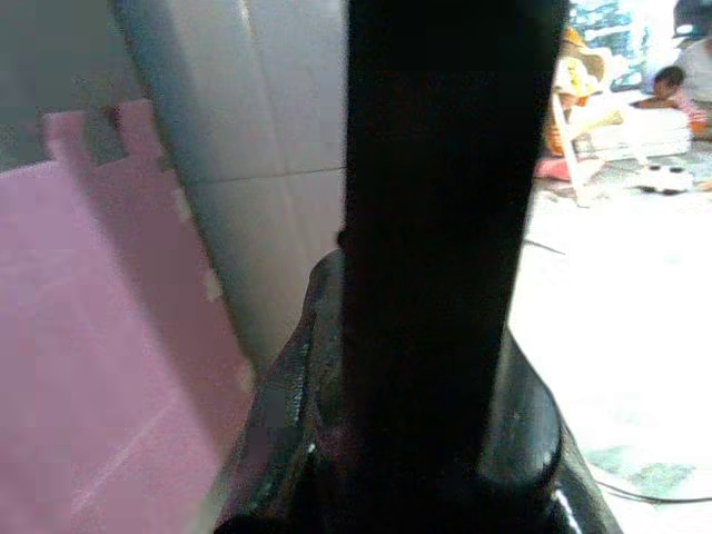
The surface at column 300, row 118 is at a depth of 21.9 in.
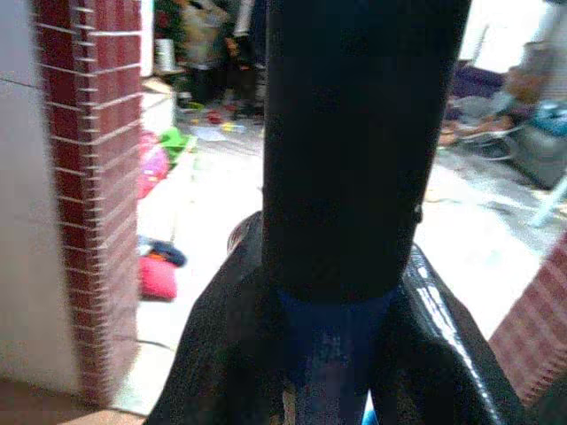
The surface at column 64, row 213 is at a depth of 23.6 in.
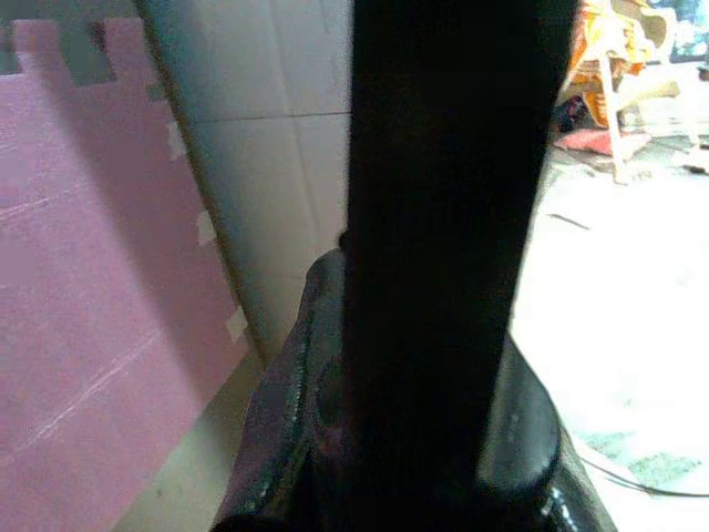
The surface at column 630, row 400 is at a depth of 39.3 in.
